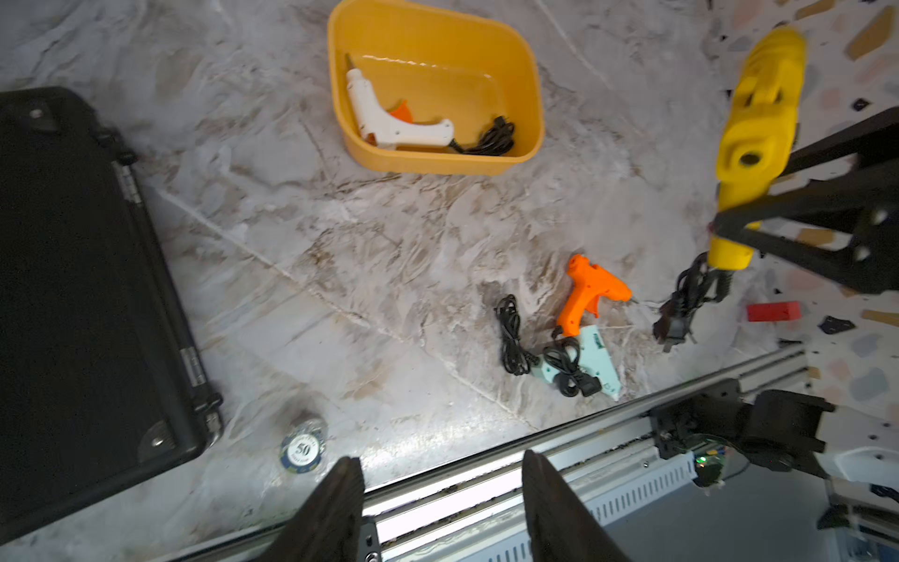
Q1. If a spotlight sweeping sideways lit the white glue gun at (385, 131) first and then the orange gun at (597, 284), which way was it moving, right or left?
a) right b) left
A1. a) right

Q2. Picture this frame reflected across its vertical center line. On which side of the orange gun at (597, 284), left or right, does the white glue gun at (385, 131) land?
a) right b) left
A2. a) right

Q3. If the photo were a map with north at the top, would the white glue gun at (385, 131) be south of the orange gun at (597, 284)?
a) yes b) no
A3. b) no

